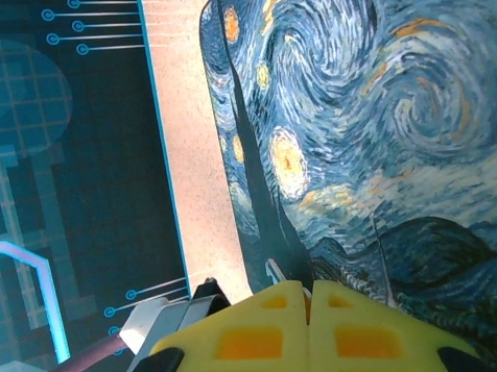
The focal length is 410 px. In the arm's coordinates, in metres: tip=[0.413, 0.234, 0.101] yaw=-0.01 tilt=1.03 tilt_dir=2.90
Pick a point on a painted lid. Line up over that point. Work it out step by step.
Painted lid: at (438, 106)
Spot straight below the gripper: (369, 279)
Error right in the picture: about 0.018 m
Error up in the picture: about 0.045 m
Picture right, in the arm's axes = (cos(yaw), sin(yaw)) = (cos(-0.01), sin(-0.01)) = (1.000, -0.010)
Picture up, in the arm's axes = (-sin(yaw), cos(yaw)) = (0.010, 1.000)
Move = error right * picture right + error up * picture up = 0.018 * (1.000, -0.010) + 0.045 * (0.010, 1.000) = (0.018, 0.045) m
New position = tip + move = (0.413, 0.234) + (0.018, 0.045) = (0.431, 0.279) m
Distance to move = sqrt(0.018^2 + 0.045^2) = 0.048 m
Lined up to begin with (within 0.02 m)? 0.048 >= 0.02, so no
